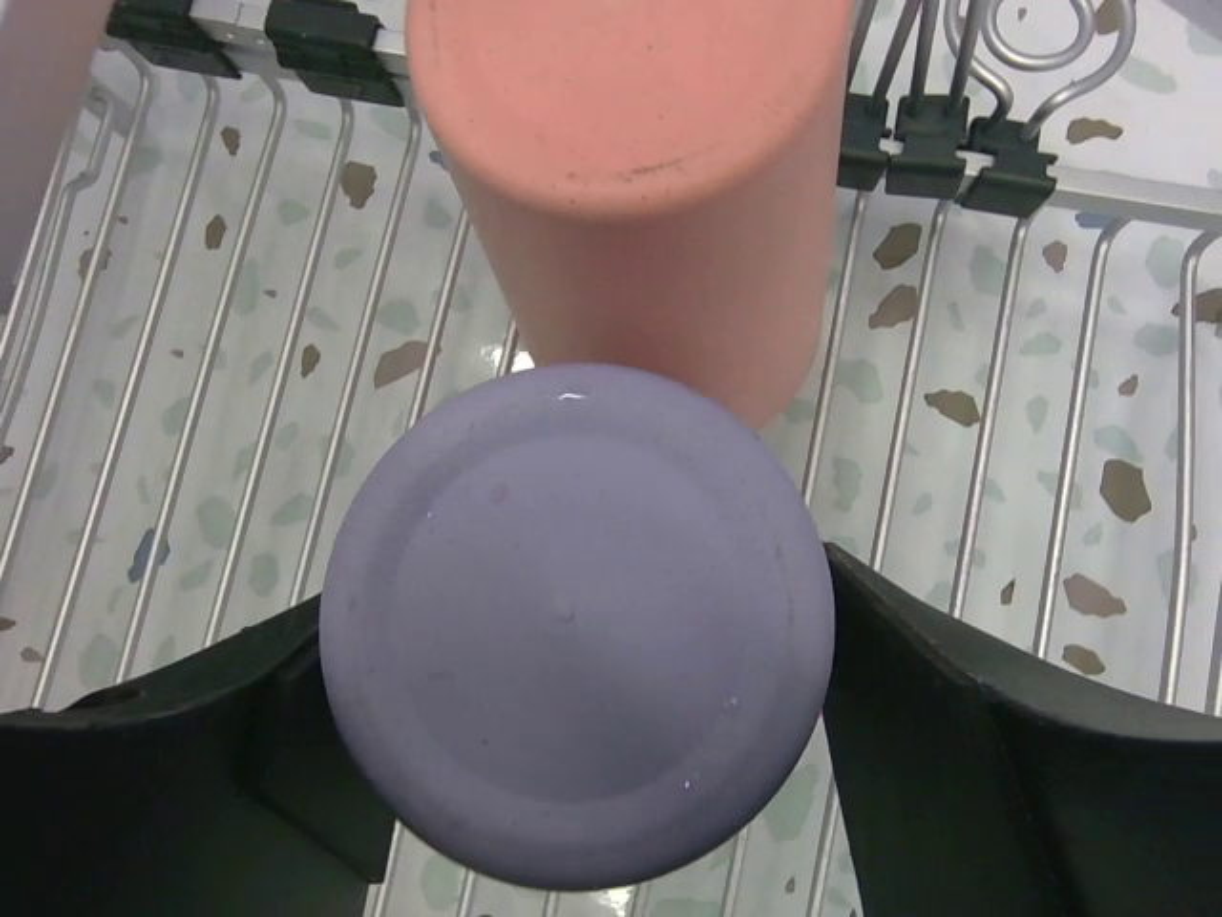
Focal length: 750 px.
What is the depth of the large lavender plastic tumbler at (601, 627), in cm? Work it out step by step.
Actual size ~ 6.4 cm
Edges: (321, 627), (831, 627)
Apparent size = 831 - 321 = 510 px
Distance from the camera = focal length * actual size / apparent size = 750 * 6.4 / 510 = 9.4 cm
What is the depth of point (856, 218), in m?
0.253
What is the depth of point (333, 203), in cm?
28.4
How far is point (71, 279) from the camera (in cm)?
28.9
